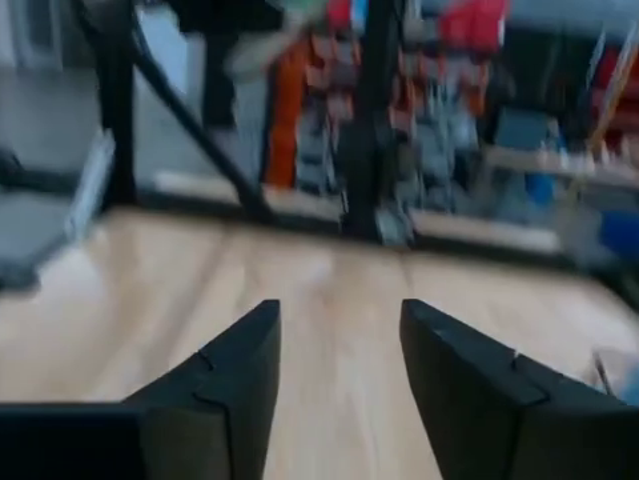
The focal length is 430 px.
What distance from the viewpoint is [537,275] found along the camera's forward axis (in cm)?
64.6

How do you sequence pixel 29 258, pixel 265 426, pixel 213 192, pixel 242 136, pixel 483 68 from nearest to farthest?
pixel 265 426 < pixel 29 258 < pixel 213 192 < pixel 483 68 < pixel 242 136

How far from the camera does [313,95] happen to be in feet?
7.634

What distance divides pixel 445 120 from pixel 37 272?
77.66 inches

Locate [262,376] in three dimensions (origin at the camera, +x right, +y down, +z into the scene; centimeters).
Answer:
(-1.1, 2.5, 7.9)

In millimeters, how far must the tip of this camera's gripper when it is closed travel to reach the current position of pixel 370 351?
320

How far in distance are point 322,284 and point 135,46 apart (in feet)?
1.274

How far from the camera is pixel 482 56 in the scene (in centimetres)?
199.6

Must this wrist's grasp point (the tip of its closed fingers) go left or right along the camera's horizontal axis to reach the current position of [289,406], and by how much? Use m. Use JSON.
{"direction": "left", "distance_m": 0.029}

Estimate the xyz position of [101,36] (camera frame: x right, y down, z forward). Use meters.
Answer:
(-0.277, -0.259, 0.530)

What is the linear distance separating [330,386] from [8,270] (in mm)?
348

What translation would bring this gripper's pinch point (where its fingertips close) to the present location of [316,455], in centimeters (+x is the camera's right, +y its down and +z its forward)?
(-0.8, 13.0, 18.6)

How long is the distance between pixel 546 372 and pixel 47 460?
0.221 ft

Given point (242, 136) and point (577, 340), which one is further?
point (242, 136)

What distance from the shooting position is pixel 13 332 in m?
0.354

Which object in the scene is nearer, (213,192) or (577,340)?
(577,340)

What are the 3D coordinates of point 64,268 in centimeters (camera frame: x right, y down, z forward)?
(-28.1, 3.2, 45.6)

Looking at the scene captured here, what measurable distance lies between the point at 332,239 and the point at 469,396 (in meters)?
0.573

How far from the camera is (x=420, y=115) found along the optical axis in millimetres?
2106

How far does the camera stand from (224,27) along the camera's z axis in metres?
0.240

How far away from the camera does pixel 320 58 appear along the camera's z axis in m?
2.229

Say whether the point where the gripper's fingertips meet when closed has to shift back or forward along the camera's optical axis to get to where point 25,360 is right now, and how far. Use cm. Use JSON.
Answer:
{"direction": "forward", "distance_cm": 21.8}

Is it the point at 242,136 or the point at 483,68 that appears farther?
the point at 242,136

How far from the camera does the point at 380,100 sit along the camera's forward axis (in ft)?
1.850

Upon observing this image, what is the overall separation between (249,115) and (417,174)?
1.143m

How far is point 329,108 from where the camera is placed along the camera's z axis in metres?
2.286

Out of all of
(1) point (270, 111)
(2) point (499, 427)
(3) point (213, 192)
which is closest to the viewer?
(2) point (499, 427)
